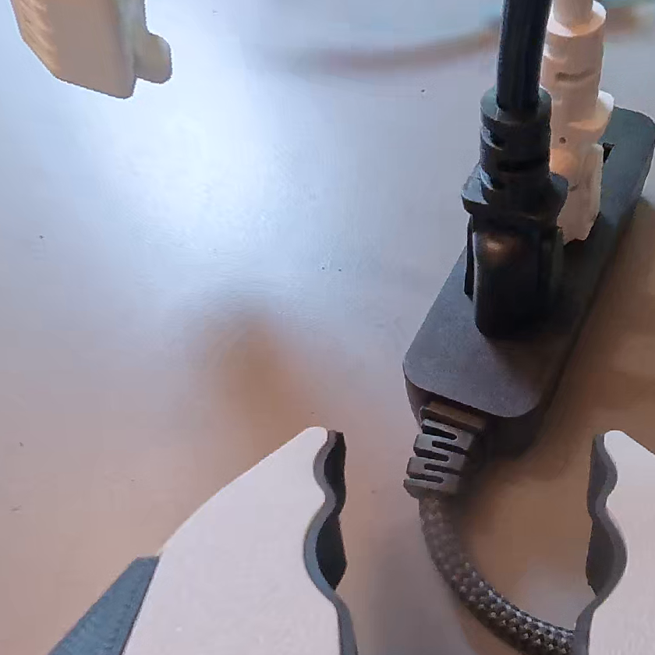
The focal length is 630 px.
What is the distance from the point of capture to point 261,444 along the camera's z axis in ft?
0.609

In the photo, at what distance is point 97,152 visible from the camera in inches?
10.46

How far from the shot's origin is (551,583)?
145 millimetres

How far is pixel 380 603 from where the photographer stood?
0.151 metres

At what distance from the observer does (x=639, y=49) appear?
0.859 feet

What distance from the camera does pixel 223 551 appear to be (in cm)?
9.3

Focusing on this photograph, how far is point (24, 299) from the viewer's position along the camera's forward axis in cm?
23.0

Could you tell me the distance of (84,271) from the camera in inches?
9.21
